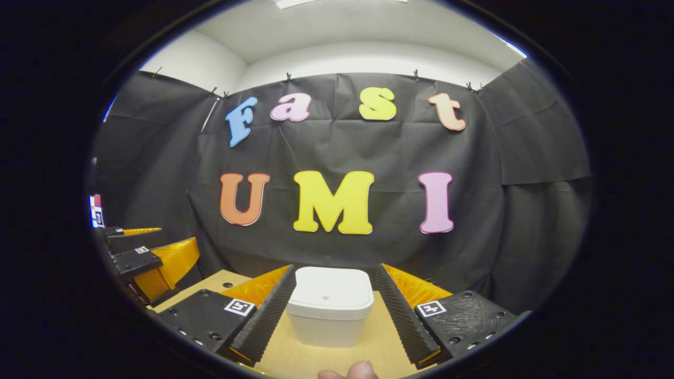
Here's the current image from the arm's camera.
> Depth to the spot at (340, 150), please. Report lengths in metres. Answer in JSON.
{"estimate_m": 0.704}
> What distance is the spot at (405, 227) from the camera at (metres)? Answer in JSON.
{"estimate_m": 0.651}
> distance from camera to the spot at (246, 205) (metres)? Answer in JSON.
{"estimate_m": 0.765}
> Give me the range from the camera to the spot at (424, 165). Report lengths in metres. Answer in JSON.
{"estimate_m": 0.641}
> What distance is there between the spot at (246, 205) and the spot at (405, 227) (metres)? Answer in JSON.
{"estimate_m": 0.729}
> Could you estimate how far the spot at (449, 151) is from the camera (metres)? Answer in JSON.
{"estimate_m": 0.610}
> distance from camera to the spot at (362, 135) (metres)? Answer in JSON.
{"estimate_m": 0.691}
